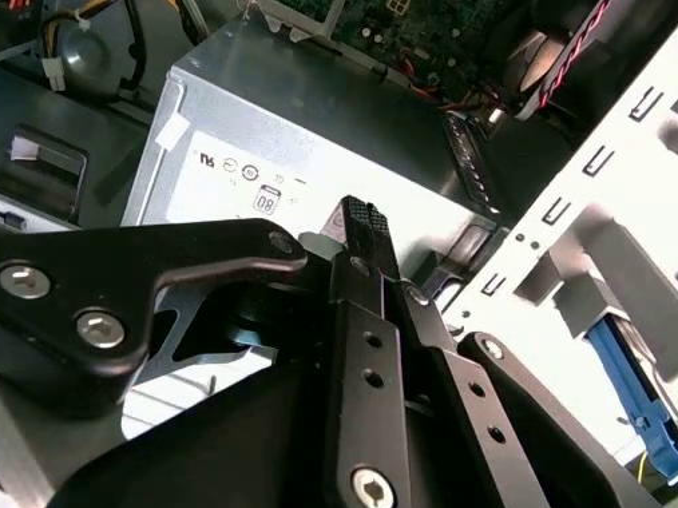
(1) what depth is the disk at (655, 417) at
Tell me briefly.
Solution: Looking through the camera, the disk at (655, 417) is about 12.2 inches away.
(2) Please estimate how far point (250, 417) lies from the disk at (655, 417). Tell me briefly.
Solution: The distance from point (250, 417) to the disk at (655, 417) is 12.4 inches.
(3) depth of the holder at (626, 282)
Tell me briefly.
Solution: Along the camera's viewing axis, the holder at (626, 282) is 13.6 inches out.
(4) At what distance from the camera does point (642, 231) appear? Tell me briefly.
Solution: In this image, the depth of point (642, 231) is roughly 15.2 inches.
